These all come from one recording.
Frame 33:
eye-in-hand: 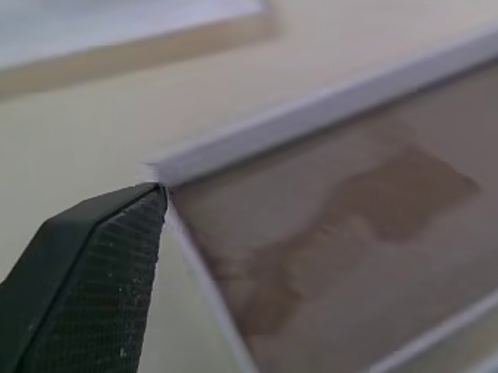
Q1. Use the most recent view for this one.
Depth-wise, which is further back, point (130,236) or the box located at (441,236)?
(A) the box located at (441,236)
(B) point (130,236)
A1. (A) the box located at (441,236)

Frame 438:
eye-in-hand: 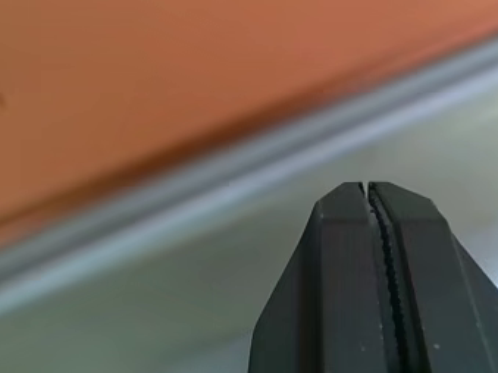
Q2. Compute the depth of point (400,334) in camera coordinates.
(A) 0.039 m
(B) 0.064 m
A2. (B) 0.064 m

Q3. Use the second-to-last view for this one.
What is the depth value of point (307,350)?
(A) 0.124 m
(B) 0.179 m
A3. (B) 0.179 m

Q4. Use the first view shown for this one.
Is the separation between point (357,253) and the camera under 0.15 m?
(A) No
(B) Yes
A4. (A) No

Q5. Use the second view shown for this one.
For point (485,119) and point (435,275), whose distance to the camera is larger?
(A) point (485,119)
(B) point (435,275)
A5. (A) point (485,119)

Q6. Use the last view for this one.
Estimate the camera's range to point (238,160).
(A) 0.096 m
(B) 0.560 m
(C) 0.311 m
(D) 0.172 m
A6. (A) 0.096 m

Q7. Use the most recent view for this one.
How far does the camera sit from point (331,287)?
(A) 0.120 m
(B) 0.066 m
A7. (B) 0.066 m

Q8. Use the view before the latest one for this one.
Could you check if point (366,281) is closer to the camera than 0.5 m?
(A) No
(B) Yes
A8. (B) Yes

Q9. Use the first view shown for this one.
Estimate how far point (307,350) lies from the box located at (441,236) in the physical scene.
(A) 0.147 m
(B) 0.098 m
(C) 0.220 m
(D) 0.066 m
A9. (D) 0.066 m

